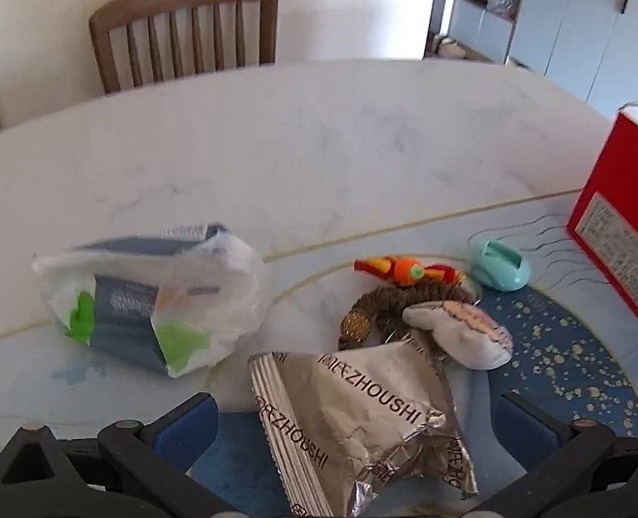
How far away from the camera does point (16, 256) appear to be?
0.258 m

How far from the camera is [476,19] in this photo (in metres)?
2.421

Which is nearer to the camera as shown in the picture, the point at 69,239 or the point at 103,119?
the point at 69,239

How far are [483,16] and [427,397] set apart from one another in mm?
2913

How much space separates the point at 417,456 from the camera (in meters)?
0.145

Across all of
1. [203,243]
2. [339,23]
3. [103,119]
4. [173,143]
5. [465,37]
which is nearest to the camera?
[203,243]

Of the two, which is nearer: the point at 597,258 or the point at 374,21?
the point at 597,258

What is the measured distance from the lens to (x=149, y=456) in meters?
0.082

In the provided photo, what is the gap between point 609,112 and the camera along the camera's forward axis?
1.732m

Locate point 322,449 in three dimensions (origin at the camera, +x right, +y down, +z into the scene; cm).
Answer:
(0.0, 7.1, 15.1)

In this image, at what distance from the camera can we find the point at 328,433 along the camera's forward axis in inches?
5.98

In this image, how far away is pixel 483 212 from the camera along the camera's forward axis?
29.9 centimetres

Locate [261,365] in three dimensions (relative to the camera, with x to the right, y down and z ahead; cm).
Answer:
(-2.6, 4.6, 18.5)

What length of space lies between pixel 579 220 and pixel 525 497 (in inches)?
10.85

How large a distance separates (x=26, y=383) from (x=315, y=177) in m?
0.240

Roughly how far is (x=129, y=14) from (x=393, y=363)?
38.49 inches

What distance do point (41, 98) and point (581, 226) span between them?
3.890 ft

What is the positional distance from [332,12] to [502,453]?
1.191 m

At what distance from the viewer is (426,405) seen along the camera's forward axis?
0.498 ft

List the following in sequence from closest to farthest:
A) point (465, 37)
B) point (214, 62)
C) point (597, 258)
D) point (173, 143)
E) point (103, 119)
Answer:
point (597, 258) → point (173, 143) → point (103, 119) → point (214, 62) → point (465, 37)

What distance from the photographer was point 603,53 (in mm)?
1642

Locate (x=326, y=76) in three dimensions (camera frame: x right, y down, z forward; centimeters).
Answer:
(0.5, -20.2, 44.7)
